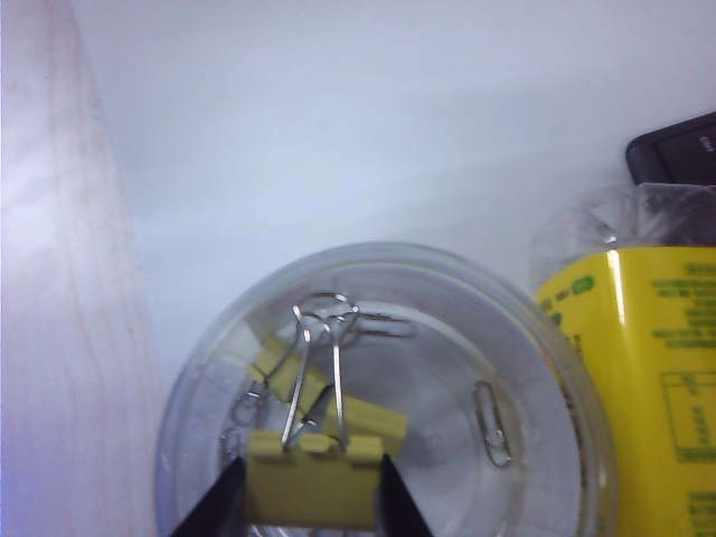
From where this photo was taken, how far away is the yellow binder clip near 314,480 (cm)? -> 9.5 centimetres
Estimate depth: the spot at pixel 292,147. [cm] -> 21.0 centimetres
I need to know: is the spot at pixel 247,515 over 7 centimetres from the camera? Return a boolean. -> true
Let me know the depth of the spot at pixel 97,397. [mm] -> 171 millimetres
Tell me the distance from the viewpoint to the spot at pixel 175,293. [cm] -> 18.5 centimetres
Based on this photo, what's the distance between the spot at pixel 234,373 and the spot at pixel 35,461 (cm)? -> 6.7 centimetres
